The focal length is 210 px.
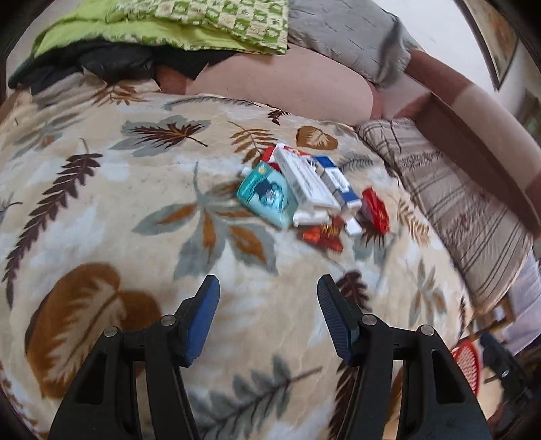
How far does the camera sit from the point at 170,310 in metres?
0.15

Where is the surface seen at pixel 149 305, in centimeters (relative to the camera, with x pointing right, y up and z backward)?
(-9.8, -6.6, -14.1)

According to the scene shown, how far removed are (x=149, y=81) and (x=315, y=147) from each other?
0.43 m

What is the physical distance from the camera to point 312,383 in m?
0.15

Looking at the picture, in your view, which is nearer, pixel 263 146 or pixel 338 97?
pixel 263 146

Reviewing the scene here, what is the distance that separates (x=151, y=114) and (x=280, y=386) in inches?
17.21

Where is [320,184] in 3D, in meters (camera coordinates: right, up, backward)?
(0.064, 0.052, -0.254)

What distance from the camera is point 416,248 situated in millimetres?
342

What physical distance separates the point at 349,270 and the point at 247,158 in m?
0.22

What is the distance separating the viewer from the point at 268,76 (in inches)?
17.49

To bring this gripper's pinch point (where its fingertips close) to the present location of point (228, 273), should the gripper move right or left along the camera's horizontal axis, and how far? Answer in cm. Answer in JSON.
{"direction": "left", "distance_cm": 3.9}

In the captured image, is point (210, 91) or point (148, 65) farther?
point (210, 91)

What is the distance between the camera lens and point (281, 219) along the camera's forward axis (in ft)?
0.79

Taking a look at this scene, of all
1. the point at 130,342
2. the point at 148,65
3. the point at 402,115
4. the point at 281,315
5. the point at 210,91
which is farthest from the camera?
the point at 402,115

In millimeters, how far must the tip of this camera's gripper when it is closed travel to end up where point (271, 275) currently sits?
78

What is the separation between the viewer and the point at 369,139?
0.58 m

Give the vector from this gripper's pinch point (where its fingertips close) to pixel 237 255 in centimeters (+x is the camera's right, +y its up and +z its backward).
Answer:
(-3.1, 0.5, -7.6)

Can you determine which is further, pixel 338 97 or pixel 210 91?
pixel 338 97

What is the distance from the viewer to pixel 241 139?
0.33m

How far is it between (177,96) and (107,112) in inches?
6.83

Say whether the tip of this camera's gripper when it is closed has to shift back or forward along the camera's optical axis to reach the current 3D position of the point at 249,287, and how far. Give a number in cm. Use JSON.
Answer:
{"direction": "forward", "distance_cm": 6.0}

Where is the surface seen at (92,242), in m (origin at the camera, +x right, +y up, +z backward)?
(-0.168, -0.016, -0.144)

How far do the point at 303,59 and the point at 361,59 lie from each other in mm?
295

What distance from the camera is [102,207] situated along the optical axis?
168mm

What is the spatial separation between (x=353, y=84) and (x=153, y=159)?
66.8 centimetres

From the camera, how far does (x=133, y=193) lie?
0.19 m

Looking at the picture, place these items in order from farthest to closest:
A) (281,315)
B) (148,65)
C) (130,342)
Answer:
(148,65), (281,315), (130,342)
